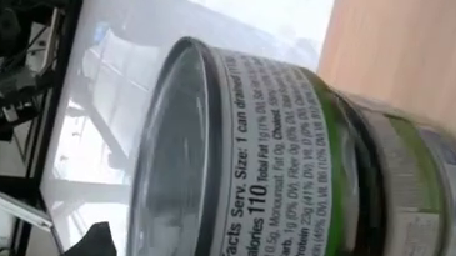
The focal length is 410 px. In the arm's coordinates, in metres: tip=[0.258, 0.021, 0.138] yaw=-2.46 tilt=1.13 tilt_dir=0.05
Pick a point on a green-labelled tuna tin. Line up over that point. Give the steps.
Green-labelled tuna tin: pixel (245, 205)
Where the gripper would land: (212, 243)
Offset right in the image ≈ 0.028 m
Offset up in the image ≈ 0.006 m
Image right, in the arm's axes = (cos(yaw), sin(yaw)) = (cos(-2.46), sin(-2.46)) = (-0.777, -0.630)
Image up, in the arm's axes = (-sin(yaw), cos(yaw)) = (0.630, -0.777)
Move = offset right × image right + offset up × image up = 0.028 × (-0.777, -0.630) + 0.006 × (0.630, -0.777) = (-0.018, -0.022) m
New position = tip + move = (0.258, 0.021) + (-0.018, -0.022) = (0.240, -0.001) m
Distance to move = √((-0.018)² + (-0.022)²) = 0.028 m
Lined up already (within 0.02 m)? 0.028 ≥ 0.02, so no
